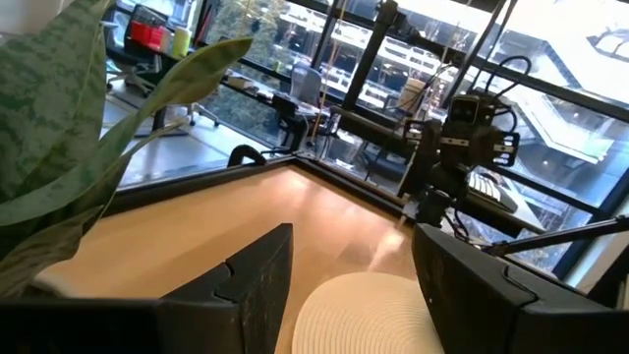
Is the spot at (x=590, y=92) out past 6.3 m from the camera?
no
Need to know the nearer one: the spot at (x=455, y=120) or the spot at (x=334, y=48).
the spot at (x=455, y=120)
Next, the distance between the spot at (x=590, y=92) and the spot at (x=125, y=34). Roughly is fine.
4.5 m
How far from the spot at (x=447, y=227) is the spot at (x=536, y=62)? Roughly is fine.
3.6 m
